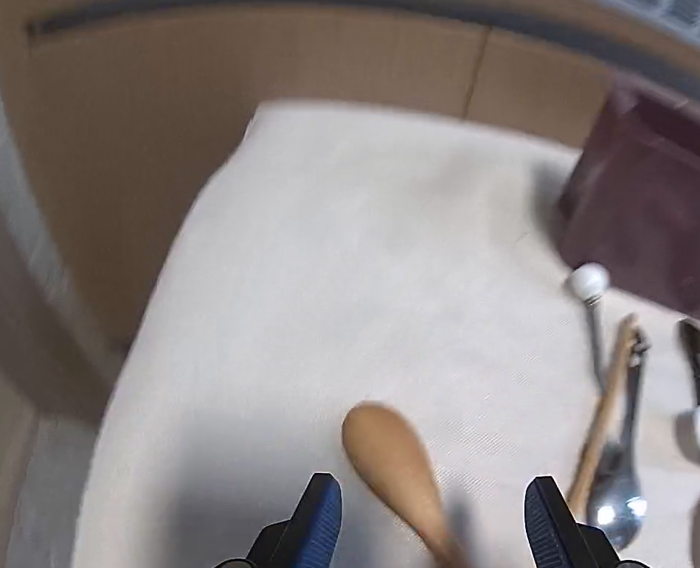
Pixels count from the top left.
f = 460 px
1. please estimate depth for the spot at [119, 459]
16.7 centimeters
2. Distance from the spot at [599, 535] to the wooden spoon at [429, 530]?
8.6 centimeters
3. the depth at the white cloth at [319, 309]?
22.0 centimeters
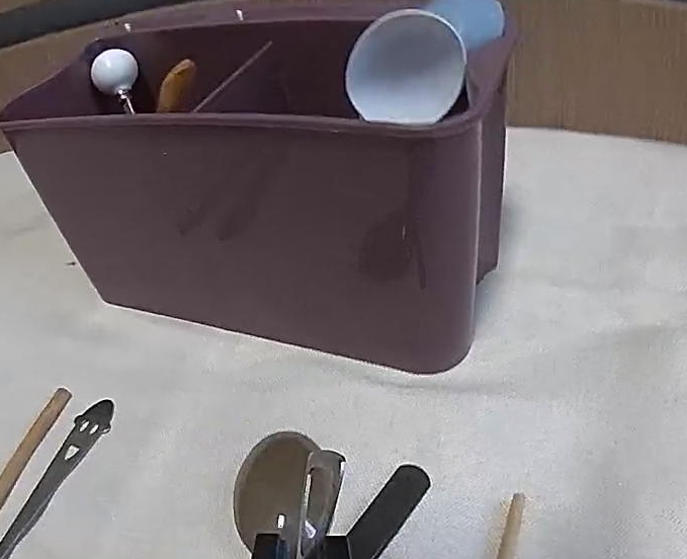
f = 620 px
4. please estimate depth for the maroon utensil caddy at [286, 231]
19.8 centimeters
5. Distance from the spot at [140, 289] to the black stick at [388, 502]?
14.3 centimeters
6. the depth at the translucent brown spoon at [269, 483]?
19.2 centimeters
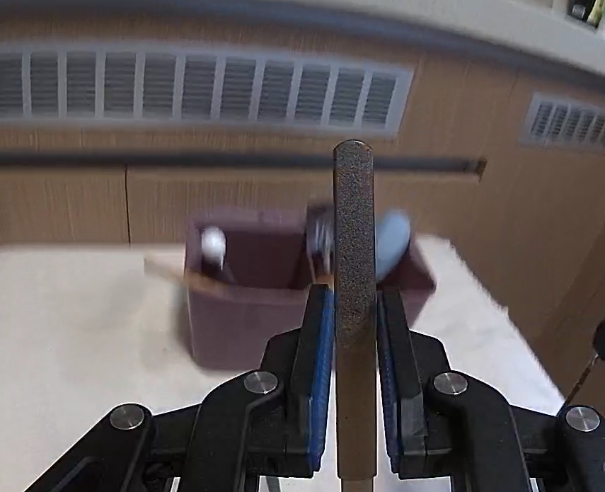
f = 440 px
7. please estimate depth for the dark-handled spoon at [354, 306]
12.3 centimeters
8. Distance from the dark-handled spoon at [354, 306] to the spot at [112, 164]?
36.2 centimeters
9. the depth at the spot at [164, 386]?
33.2 centimeters
